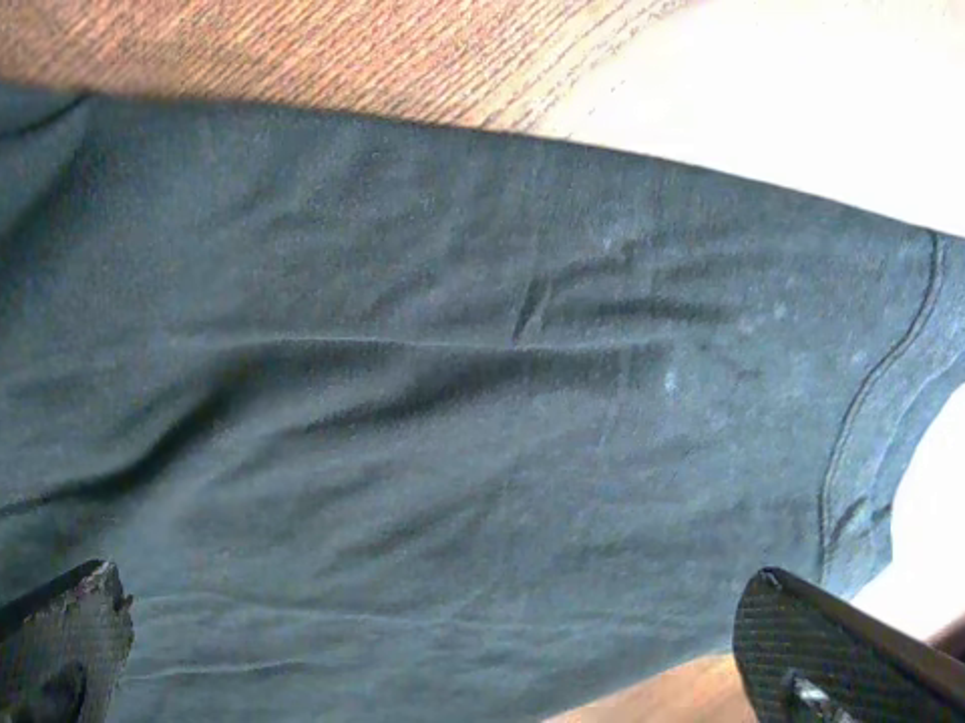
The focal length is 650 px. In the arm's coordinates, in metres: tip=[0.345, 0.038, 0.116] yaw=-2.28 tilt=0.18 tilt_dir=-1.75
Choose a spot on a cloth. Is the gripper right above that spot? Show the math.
Cloth: pixel (443, 384)
Going straight down, the gripper lands at: (371, 341)
Gap right in the image ≈ 0.023 m
Gap up in the image ≈ -0.016 m
Image right, in the arm's axes = (cos(yaw), sin(yaw)) = (cos(-2.28), sin(-2.28)) = (-0.651, -0.759)
Image up, in the arm's axes = (-sin(yaw), cos(yaw)) = (0.759, -0.651)
Move = gap right · image right + gap up · image up = 0.023 · (-0.651, -0.759) + (-0.016) · (0.759, -0.651) = (-0.027, -0.007) m
Target = tip + move = (0.345, 0.038) + (-0.027, -0.007) = (0.318, 0.031) m
Length of the move = √((-0.027)² + (-0.007)²) = 0.028 m
Lined up (within 0.02 m)? 0.028 ≥ 0.02, so no
